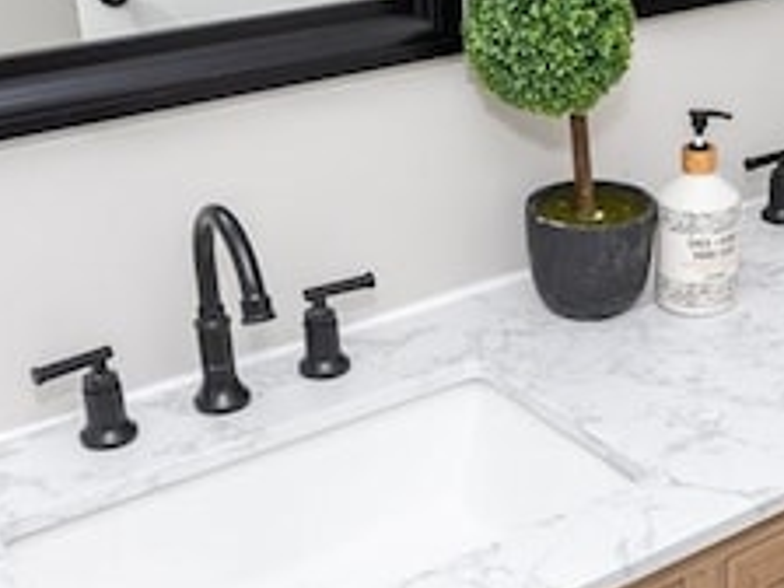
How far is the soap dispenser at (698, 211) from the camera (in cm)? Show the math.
Edges: (703, 107), (697, 315)
True size ≈ 20.8 cm
Size in pixels = √((703 - 697)² + (315 - 107)²) = 208 px
Focal length ≈ 1390 px
Distance = focal length × true size / size in pixels = 1390 × 20.8 / 208 = 139.0 cm
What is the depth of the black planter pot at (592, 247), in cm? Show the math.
Edges: (597, 180), (597, 321)
True size ≈ 13.9 cm
Size in pixels = 321 - 180 = 141 px
Distance = focal length × true size / size in pixels = 1390 × 13.9 / 141 = 137.0 cm
